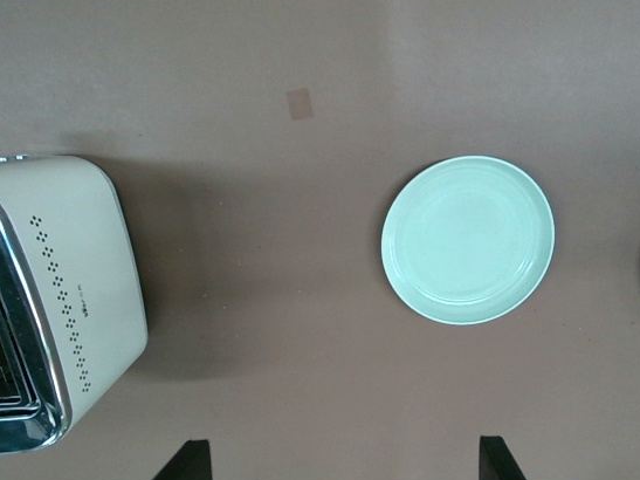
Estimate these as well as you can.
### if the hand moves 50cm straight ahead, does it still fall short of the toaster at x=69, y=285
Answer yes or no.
no

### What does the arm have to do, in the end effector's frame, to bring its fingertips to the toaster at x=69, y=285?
left: 26.4cm, up: 3.4cm, forward: 24.0cm

